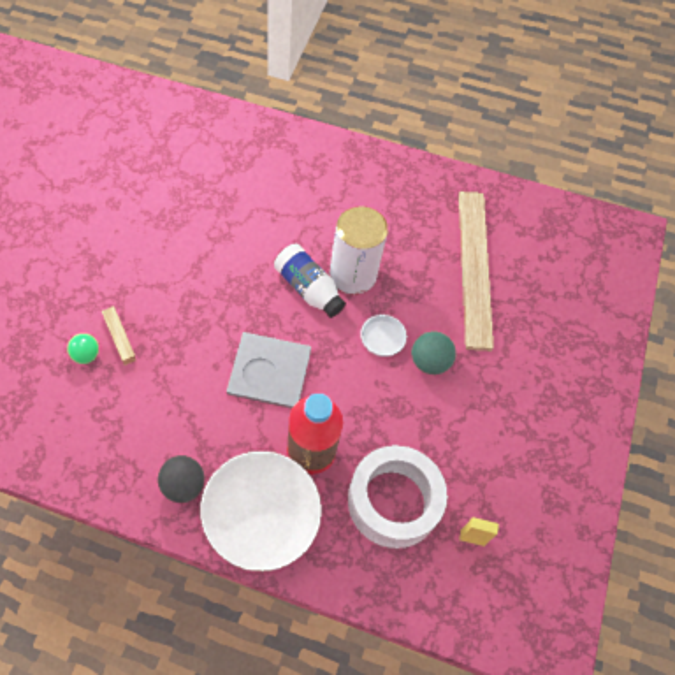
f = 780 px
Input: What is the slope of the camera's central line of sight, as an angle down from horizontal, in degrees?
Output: 62 deg
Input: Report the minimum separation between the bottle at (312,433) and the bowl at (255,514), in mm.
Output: 8 millimeters
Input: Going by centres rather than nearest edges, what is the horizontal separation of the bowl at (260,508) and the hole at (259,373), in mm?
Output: 191 millimeters
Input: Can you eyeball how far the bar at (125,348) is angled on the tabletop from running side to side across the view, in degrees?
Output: 63 deg
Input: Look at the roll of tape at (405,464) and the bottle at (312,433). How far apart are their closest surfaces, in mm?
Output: 32 millimeters
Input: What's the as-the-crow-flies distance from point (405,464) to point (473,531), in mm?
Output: 109 millimeters
